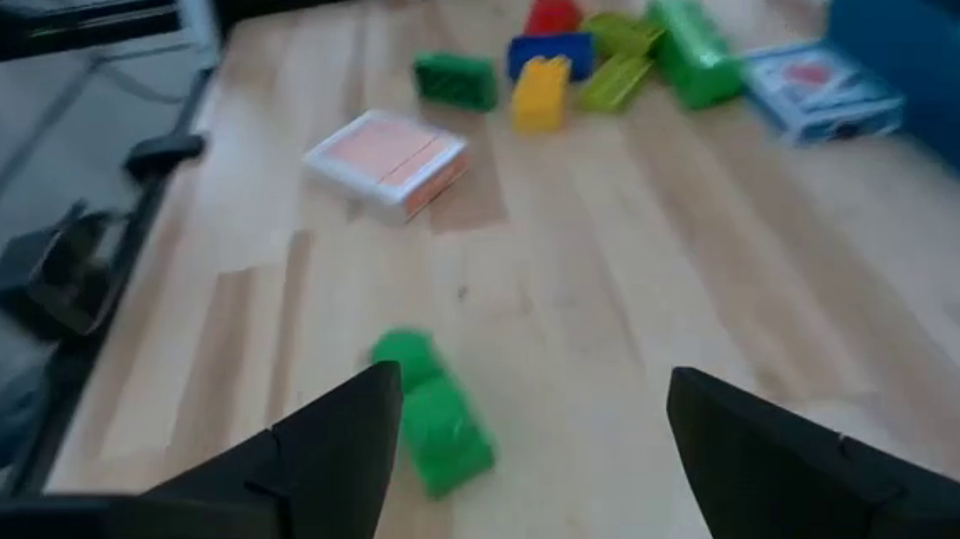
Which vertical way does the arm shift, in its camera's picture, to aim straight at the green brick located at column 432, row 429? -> down
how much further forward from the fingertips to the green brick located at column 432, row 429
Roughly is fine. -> about 7 cm
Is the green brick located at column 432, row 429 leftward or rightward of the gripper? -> left
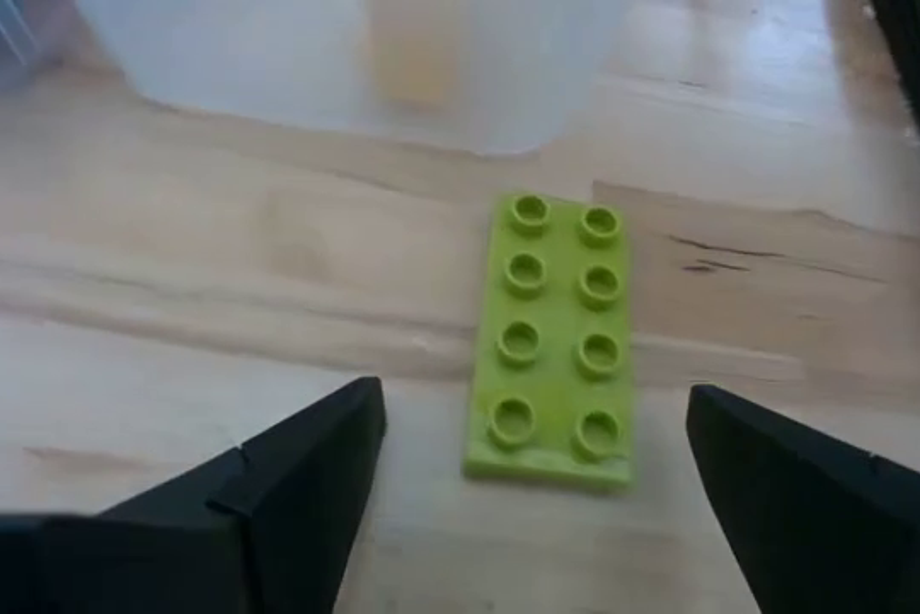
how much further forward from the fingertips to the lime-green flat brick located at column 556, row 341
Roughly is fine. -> about 1 cm
